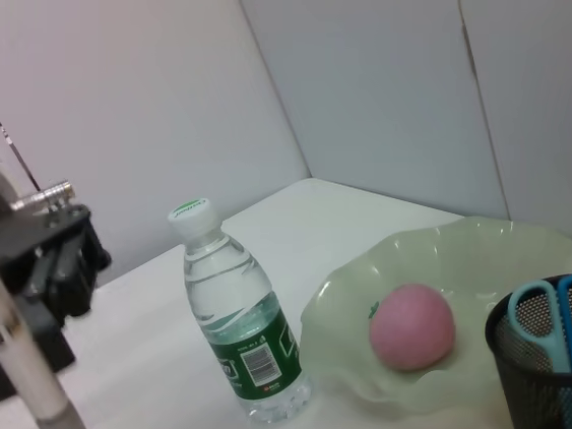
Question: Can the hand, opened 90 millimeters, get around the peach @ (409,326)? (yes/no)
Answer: Yes.

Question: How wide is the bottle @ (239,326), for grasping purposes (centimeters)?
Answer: A gripper closing on the bottle @ (239,326) needs an opening of about 5.8 centimeters.

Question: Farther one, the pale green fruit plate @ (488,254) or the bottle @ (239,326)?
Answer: Of the pale green fruit plate @ (488,254) and the bottle @ (239,326), the more remote from the camera is the pale green fruit plate.

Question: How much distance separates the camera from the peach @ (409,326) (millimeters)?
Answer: The camera is separated from the peach @ (409,326) by 445 millimeters.

